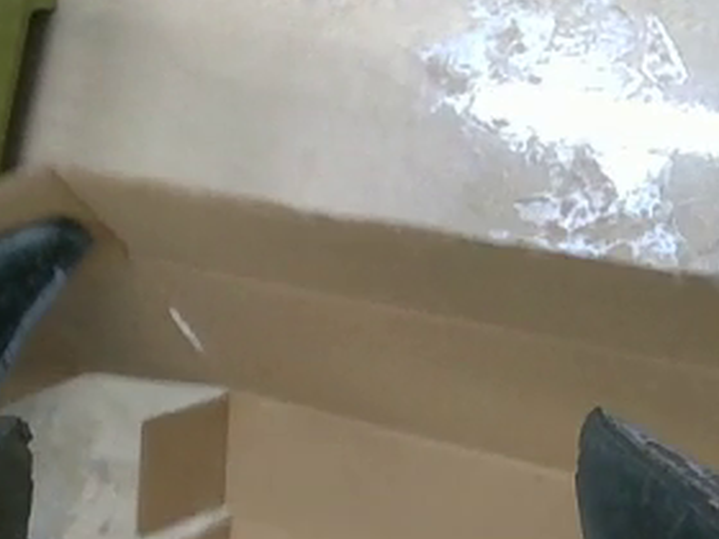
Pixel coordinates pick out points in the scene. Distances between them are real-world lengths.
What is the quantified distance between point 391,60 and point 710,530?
0.309 meters

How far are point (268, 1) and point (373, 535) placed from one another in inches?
8.92

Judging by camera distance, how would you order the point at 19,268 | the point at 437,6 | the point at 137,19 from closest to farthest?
the point at 19,268
the point at 437,6
the point at 137,19

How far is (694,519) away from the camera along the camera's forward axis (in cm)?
10.5

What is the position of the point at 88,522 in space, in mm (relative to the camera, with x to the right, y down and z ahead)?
(-133, 124, 484)

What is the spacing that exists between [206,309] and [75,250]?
0.142 ft

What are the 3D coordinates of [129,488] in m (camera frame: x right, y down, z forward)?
(-0.108, 0.103, 0.467)

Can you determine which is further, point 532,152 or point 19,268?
point 532,152

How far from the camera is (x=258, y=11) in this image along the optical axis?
1.424 feet

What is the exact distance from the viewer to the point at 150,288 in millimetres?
272

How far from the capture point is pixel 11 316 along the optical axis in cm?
25.1

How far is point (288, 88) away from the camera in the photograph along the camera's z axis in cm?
42.2

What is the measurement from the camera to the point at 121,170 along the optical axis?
482 millimetres

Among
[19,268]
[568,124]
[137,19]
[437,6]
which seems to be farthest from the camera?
[137,19]

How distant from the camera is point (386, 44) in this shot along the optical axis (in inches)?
15.48

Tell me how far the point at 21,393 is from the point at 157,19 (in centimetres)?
24.5

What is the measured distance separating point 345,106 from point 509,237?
3.61 inches

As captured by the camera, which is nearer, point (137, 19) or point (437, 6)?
point (437, 6)

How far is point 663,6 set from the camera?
32.9 cm

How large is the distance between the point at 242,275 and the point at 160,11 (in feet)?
0.841

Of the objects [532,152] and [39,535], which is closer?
[532,152]

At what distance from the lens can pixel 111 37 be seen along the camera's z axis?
491 millimetres

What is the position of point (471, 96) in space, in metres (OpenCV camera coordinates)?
(0.040, -0.062, 0.369)
